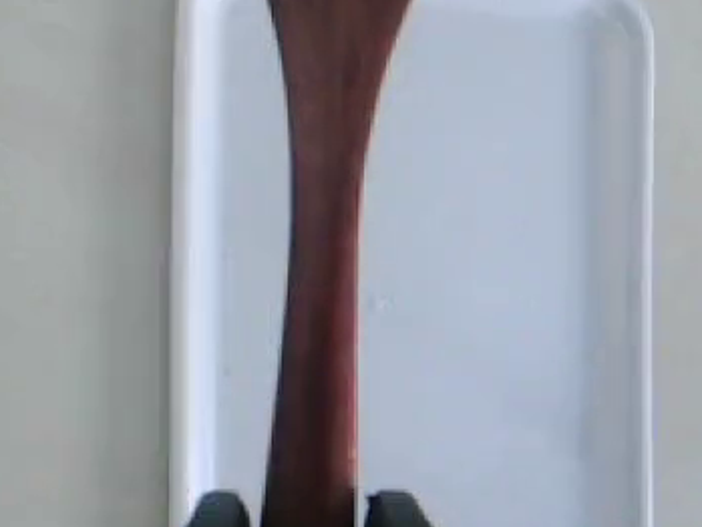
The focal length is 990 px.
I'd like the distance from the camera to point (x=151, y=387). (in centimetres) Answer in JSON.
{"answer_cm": 35.3}
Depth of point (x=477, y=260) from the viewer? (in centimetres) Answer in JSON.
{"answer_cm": 39.4}
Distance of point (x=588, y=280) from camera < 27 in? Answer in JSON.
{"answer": true}
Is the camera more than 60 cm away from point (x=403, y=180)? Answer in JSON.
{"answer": false}
